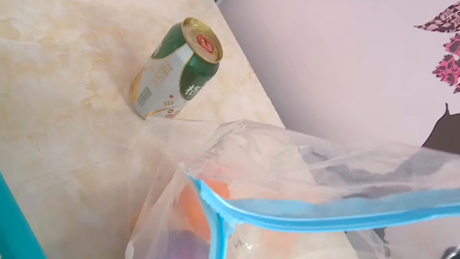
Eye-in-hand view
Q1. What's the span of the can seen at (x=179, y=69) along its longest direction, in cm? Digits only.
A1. 11.9

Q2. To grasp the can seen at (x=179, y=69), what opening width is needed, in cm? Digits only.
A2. 6.4

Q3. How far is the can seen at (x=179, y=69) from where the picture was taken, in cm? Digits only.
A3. 34.6

